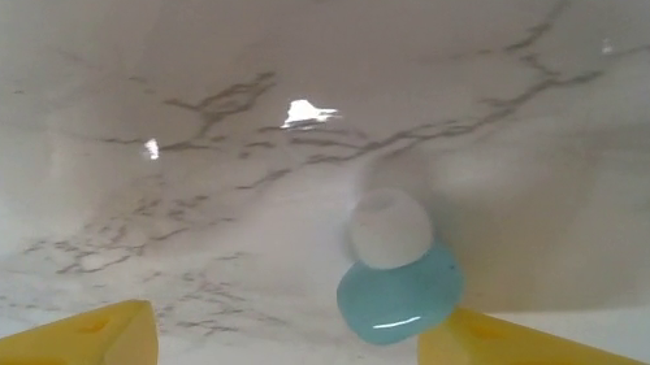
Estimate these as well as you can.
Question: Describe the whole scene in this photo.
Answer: A small teal item with a rounded white tip, resembling an earbud, is on a glossy white marble-patterned surface with grey-brown veins. Two yellow gripper fingers reach in from the bottom corners, and bright reflections show on the surface.

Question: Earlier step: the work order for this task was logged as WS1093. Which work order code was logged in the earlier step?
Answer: The work order was logged as WS1093.

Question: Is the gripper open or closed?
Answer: The gripper is open, with a wide gap between its two fingers.

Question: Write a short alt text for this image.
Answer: Yellow gripper fingers near a small teal and white earbud-like object on a marbled surface.

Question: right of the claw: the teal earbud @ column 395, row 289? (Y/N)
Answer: Y.

